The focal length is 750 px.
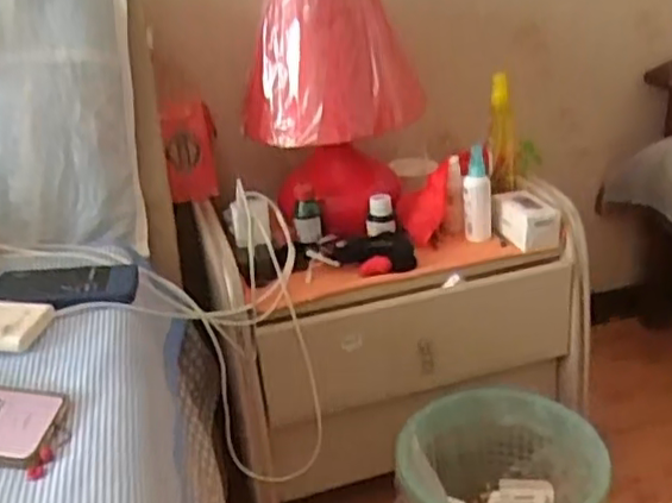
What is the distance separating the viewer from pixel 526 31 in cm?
132.5

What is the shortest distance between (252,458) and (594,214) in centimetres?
84.9

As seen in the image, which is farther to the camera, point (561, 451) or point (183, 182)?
point (183, 182)

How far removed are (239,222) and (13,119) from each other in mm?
313

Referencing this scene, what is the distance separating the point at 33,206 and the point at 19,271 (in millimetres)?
133

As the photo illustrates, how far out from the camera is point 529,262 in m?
1.026

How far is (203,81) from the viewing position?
132.4 centimetres

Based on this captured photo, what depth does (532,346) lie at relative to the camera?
3.494ft

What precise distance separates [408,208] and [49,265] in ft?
1.612

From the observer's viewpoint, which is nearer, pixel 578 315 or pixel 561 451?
pixel 561 451

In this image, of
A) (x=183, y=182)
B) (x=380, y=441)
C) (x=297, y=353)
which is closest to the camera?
(x=297, y=353)

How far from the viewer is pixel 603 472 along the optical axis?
0.887 meters

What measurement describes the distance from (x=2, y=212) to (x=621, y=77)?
119.2cm

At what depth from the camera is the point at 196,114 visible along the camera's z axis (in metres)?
1.178

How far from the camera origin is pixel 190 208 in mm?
1190

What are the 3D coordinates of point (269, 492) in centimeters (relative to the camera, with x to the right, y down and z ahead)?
(-9.2, 33.2, 104.8)

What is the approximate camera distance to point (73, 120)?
915mm

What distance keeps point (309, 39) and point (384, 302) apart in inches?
13.98

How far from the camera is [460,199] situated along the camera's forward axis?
1.102 m

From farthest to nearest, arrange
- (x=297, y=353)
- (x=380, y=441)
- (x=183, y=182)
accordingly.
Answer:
(x=183, y=182), (x=380, y=441), (x=297, y=353)

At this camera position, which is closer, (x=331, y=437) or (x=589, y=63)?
(x=331, y=437)

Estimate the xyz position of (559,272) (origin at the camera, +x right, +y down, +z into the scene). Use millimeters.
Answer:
(309, 29, 1041)

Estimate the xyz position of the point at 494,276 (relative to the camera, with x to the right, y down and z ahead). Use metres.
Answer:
(0.213, 0.033, 1.011)
